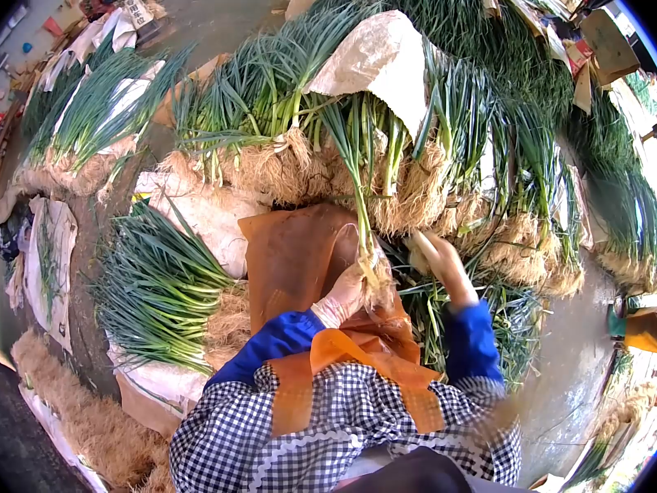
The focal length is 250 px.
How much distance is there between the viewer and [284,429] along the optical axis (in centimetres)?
20.2

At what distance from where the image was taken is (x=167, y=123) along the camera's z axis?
1.023 meters

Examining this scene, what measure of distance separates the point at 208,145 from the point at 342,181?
21.99 inches

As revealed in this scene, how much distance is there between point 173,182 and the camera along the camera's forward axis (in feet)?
3.048

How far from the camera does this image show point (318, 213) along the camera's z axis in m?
0.557

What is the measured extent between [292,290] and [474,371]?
398 millimetres

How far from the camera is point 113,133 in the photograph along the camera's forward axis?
0.903 m

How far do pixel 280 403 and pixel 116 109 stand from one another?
168.8 centimetres

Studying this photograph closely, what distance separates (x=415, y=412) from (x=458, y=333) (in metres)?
0.217

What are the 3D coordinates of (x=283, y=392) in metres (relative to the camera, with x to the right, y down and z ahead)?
(-0.051, 0.166, 0.250)

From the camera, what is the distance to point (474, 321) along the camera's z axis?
0.383m

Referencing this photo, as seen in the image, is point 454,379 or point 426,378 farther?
point 454,379

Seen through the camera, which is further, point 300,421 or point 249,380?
point 249,380

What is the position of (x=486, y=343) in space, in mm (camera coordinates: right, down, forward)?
(287, 175, 366)

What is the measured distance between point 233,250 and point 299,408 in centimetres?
75.2

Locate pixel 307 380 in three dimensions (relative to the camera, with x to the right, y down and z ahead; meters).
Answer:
(-0.026, 0.166, 0.281)

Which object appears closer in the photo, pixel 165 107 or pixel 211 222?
pixel 211 222

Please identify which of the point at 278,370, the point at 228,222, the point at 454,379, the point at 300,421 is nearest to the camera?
the point at 300,421

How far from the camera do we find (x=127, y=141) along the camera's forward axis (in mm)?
961

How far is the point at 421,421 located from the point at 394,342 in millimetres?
275

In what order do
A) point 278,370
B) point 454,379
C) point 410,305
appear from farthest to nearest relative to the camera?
point 410,305 → point 454,379 → point 278,370

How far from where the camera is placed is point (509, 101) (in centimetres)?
63.4

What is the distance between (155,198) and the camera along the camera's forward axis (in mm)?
934
